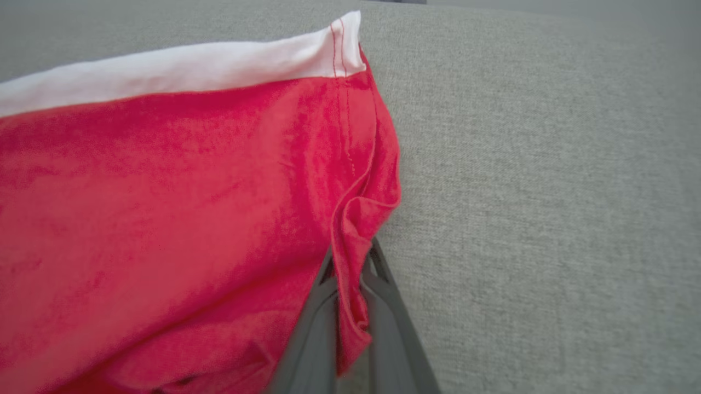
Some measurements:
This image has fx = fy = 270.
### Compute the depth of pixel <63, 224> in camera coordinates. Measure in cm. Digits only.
10.9

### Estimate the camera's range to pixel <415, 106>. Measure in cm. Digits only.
14.2

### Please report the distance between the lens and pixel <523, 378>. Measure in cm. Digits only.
8.2

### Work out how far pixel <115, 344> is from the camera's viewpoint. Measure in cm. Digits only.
8.6

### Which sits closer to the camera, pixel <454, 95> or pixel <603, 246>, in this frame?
pixel <603, 246>

